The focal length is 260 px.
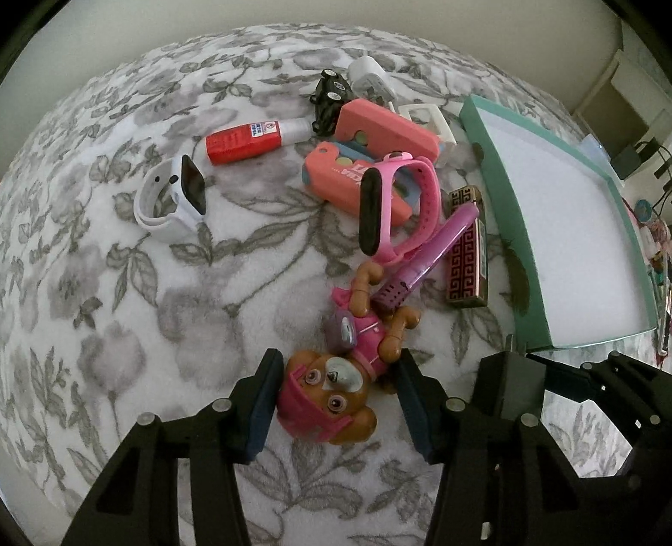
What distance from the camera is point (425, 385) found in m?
0.086

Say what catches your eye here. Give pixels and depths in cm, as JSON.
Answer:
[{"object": "tray", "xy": [500, 186], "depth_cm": 15.7}, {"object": "brown toy dog", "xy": [332, 392], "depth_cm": 9.2}]

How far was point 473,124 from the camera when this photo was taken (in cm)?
18.6

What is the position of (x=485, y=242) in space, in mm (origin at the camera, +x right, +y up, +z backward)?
(89, 19, -139)

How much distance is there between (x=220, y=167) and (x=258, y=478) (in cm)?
19.4

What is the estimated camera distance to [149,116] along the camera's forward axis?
0.591ft

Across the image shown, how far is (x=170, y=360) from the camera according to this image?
11.6 cm

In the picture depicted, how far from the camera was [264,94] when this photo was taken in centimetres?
19.8

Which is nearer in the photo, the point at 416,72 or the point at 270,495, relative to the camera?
the point at 270,495

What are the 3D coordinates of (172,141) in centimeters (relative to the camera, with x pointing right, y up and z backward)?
(-13.6, 11.3, -17.1)

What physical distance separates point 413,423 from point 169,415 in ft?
0.399

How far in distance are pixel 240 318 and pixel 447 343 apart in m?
0.113

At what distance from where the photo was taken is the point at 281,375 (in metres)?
0.106

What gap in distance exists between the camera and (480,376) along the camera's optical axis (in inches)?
4.83

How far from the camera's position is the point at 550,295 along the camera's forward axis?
0.150 meters

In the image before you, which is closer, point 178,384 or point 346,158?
point 178,384

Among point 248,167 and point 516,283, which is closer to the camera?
point 516,283

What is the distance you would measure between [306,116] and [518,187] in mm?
191
